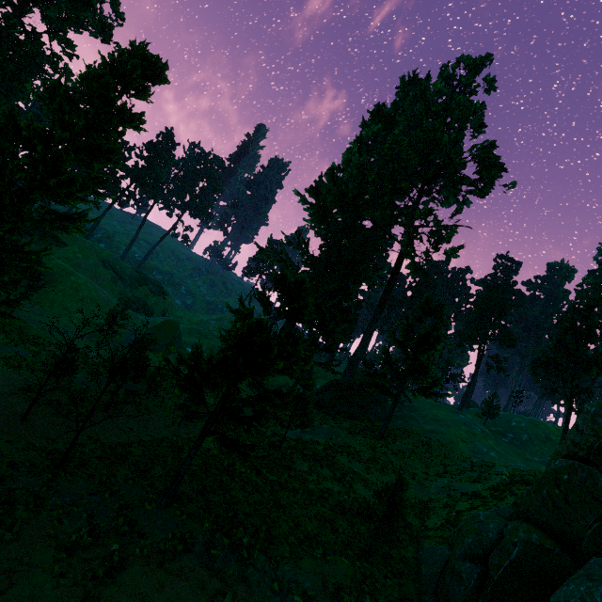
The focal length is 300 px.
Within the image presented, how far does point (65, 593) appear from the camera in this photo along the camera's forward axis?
8.45m

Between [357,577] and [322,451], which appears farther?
[322,451]

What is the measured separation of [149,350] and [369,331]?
99.3 feet

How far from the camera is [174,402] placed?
28922 millimetres

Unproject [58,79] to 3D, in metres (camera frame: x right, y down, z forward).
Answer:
(-14.26, -13.04, 17.72)

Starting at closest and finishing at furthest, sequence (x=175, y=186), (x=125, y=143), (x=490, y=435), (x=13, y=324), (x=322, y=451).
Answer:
(x=322, y=451), (x=13, y=324), (x=490, y=435), (x=125, y=143), (x=175, y=186)

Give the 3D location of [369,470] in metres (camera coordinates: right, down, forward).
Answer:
(5.19, 12.93, 22.92)

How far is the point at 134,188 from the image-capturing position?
62.0 meters

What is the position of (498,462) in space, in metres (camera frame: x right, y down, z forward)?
(20.87, 17.08, 31.88)

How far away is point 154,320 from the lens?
5181 cm

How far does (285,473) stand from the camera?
18.3m

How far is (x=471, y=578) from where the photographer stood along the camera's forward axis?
10781mm

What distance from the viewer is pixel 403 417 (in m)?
39.9

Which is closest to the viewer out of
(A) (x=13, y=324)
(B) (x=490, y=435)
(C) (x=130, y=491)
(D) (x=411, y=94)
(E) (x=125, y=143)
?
(C) (x=130, y=491)

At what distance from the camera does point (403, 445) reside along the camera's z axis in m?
30.7

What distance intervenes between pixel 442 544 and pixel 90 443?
64.7 feet

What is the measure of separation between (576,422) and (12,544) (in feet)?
74.6

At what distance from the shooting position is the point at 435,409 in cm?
4459

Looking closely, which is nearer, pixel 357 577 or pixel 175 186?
pixel 357 577

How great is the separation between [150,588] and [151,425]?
53.8 feet

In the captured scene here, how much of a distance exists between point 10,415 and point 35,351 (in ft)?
38.9

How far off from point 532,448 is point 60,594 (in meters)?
59.8
